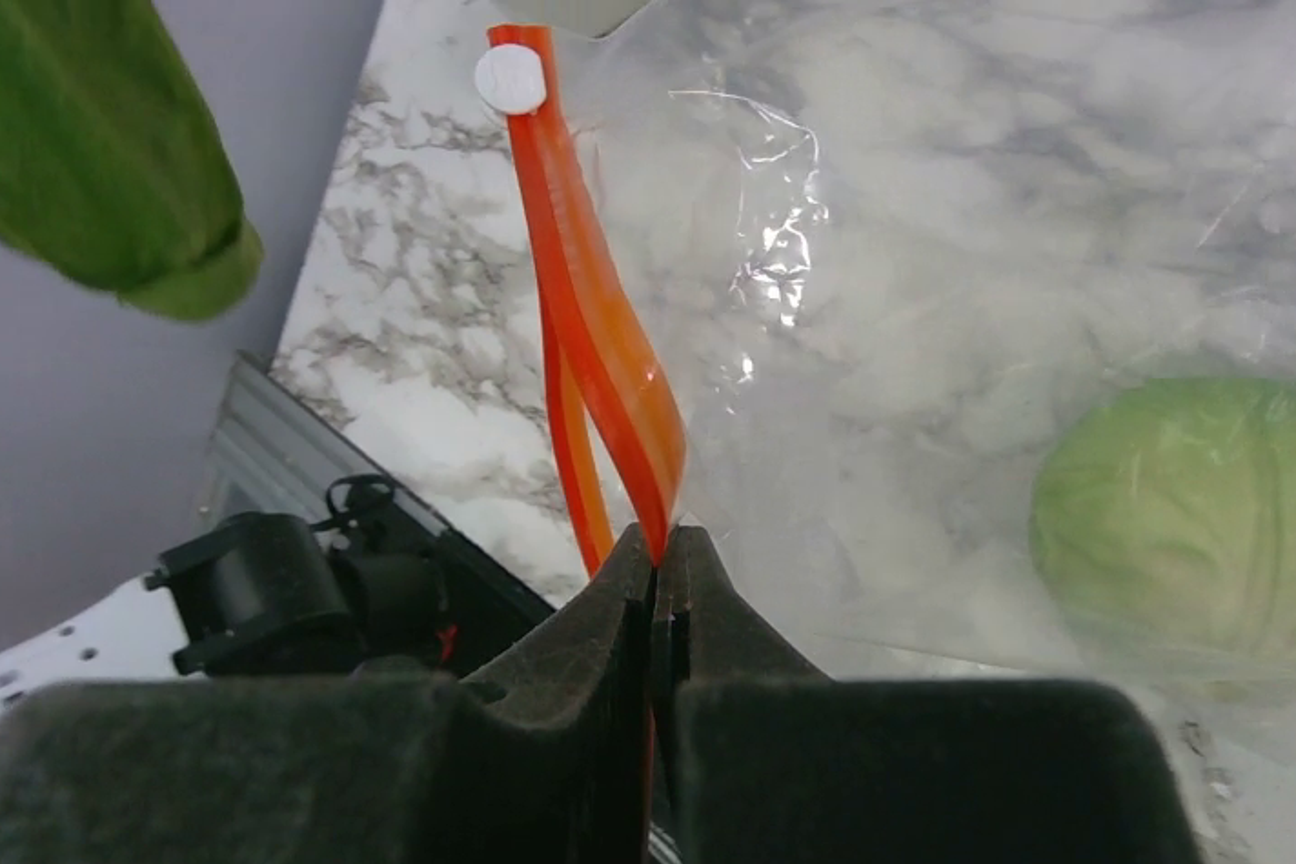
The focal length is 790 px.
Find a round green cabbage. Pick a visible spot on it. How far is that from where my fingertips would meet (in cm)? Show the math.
Where the fingertips would meet: at (666, 539), depth ≈ 14.9 cm
Round green cabbage: at (1215, 521), depth ≈ 26.1 cm
Forward = object depth - fingertip depth = 26.1 - 14.9 = 11.2 cm
Right of the fingertips ≈ 17.8 cm
Down from the fingertips ≈ 0.8 cm
Straight-line distance = sqrt(forward^2 + right^2 + down^2) = sqrt(11.2^2 + 17.8^2 + 0.8^2) = 21.0 cm
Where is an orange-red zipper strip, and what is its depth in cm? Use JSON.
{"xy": [608, 364], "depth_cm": 12.6}
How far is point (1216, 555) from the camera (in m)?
0.26
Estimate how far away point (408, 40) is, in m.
0.54
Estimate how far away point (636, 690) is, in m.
0.09
